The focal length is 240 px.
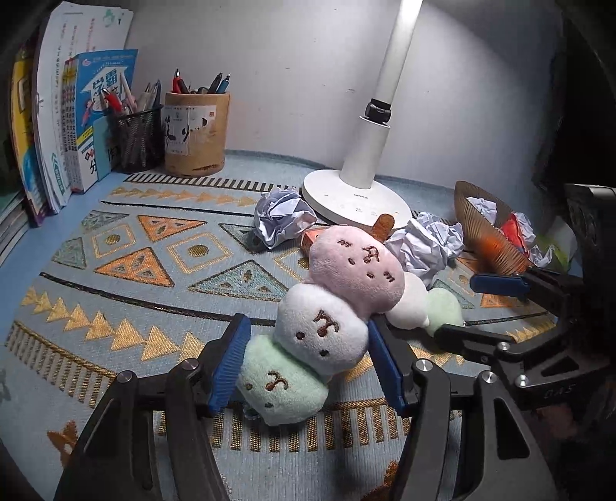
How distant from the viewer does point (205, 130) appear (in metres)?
0.26

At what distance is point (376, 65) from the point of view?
0.27 m

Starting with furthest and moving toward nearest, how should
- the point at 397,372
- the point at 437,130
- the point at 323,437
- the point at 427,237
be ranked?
the point at 437,130, the point at 427,237, the point at 323,437, the point at 397,372

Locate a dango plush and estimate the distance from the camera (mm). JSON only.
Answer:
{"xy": [320, 332], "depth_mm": 101}

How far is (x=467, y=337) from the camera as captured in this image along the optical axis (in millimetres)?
113

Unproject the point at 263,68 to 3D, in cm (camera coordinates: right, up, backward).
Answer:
(-6.4, 28.7, -27.2)

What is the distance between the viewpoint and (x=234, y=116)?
12.65 inches

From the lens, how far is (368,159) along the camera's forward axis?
30.1 centimetres

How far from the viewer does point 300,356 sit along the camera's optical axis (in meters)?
0.10

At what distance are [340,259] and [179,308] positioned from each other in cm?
12.0

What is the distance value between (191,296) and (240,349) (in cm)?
8.2

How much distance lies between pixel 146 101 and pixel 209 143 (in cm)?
13.2

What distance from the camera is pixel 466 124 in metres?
0.32

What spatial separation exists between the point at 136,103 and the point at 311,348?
0.38 meters

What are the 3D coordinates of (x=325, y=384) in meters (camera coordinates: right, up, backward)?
(0.010, -0.064, -0.107)

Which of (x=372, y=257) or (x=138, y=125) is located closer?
(x=372, y=257)

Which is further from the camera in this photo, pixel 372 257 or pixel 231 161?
pixel 231 161

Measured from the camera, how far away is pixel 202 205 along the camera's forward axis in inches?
9.81
